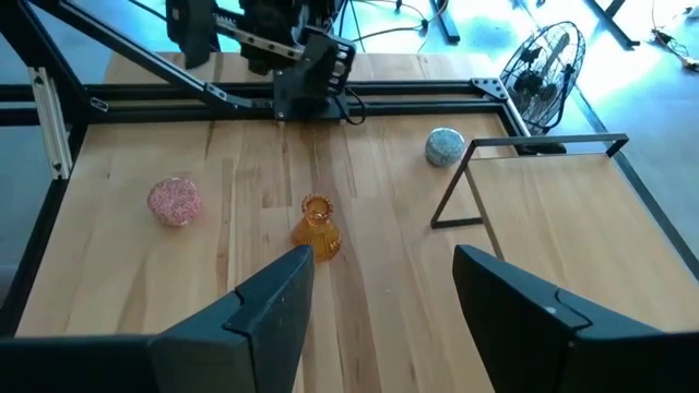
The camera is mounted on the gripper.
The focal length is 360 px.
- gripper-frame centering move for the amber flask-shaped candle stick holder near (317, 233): 62 mm to the left, then 150 mm down
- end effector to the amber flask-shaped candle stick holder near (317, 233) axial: 318 mm
